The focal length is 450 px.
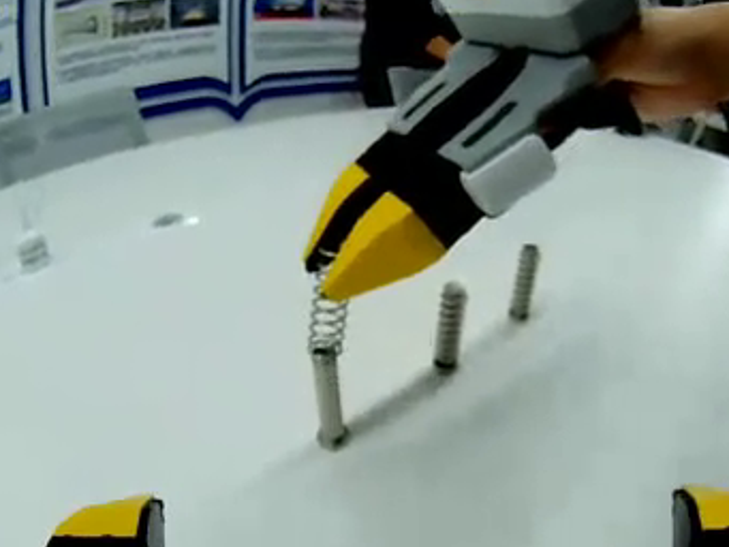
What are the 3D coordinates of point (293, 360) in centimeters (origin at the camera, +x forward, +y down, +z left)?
(28.7, 5.6, 4.6)

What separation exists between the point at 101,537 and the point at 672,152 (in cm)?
144.2

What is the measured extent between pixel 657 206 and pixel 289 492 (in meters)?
0.66

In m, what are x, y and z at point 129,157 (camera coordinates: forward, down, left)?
(0.881, -0.257, 0.522)

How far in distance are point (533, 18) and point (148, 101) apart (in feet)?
7.14

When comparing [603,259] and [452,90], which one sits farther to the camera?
[603,259]

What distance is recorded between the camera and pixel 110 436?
22.1 cm

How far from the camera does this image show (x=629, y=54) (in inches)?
5.55

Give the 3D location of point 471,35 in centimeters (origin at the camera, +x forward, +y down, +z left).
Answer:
(18.2, -11.0, -4.6)

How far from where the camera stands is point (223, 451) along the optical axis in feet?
0.72

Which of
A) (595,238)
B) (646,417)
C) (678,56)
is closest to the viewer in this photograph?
(678,56)

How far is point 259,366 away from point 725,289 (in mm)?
449

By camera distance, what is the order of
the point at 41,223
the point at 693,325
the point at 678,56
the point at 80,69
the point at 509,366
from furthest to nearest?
the point at 80,69 > the point at 41,223 > the point at 693,325 > the point at 509,366 > the point at 678,56

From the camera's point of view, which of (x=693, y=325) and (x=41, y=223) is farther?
(x=41, y=223)

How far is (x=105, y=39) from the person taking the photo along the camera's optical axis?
1.60 meters

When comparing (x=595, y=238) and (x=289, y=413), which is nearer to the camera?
(x=289, y=413)

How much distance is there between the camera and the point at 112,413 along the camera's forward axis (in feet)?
0.78

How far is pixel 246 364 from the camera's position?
0.929 ft

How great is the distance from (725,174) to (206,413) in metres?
1.29

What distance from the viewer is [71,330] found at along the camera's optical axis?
313 millimetres

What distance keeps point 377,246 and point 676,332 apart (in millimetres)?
288

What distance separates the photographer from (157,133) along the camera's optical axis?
1.97m

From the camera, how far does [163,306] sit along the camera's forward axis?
1.127 ft
